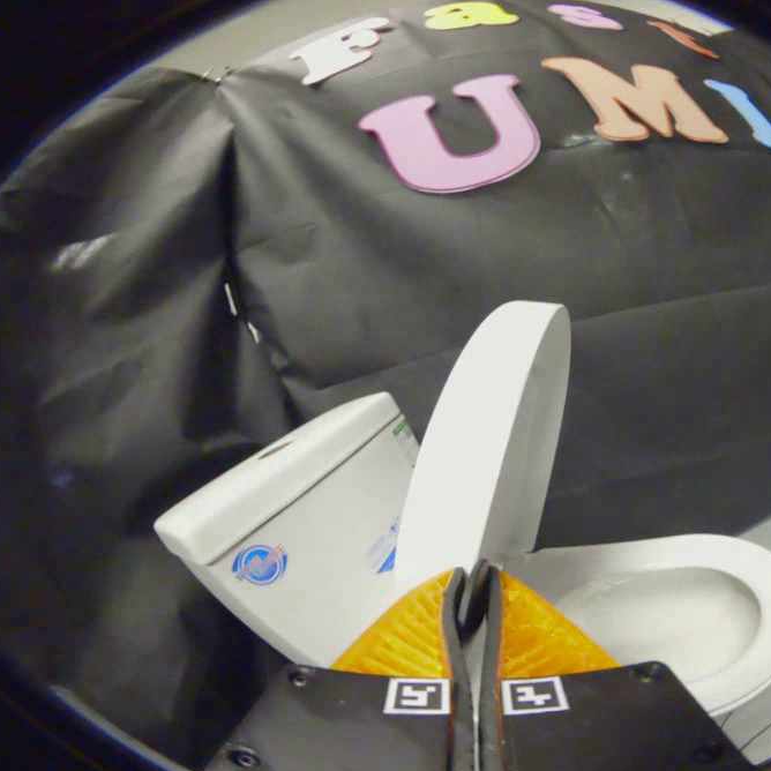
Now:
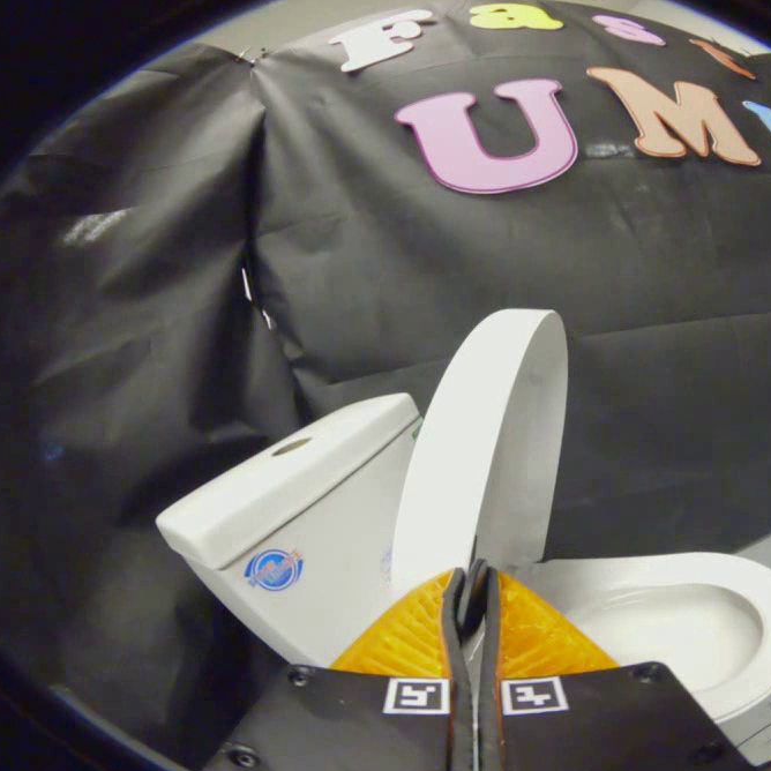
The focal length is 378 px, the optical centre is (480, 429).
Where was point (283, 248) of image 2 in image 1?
[262, 262]
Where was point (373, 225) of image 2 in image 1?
[346, 232]
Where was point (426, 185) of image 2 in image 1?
[394, 188]
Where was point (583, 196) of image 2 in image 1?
[551, 187]
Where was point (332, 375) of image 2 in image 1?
[320, 381]
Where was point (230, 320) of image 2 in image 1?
[216, 334]
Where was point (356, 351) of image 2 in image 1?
[340, 355]
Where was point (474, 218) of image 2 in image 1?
[444, 217]
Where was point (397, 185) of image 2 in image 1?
[367, 191]
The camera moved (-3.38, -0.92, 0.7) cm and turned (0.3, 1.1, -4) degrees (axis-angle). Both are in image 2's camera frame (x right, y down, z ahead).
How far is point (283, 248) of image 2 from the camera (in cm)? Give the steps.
Match in image 1: (262, 262)
Lens distortion: too large to triangulate
Depth by eye ≈ 54.5 cm
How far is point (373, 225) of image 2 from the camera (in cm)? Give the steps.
Match in image 1: (346, 232)
Lens distortion: too large to triangulate
Depth by eye ≈ 54.8 cm
